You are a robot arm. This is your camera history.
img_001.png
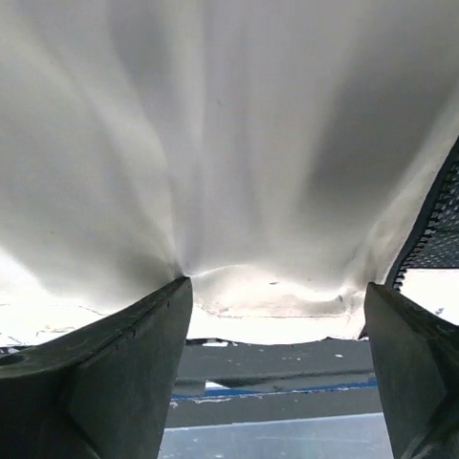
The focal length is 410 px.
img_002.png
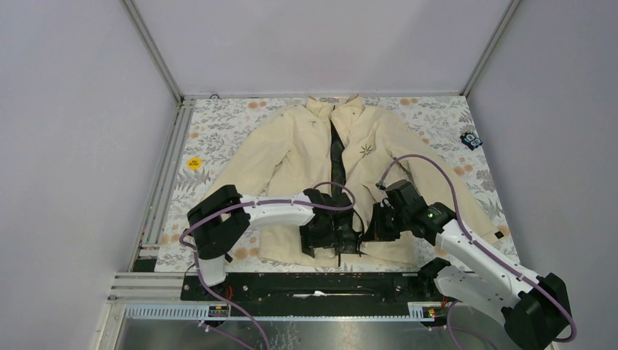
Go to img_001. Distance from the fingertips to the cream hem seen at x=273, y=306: 0.7 in.
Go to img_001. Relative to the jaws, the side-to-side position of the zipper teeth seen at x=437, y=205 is 2.0 in right.
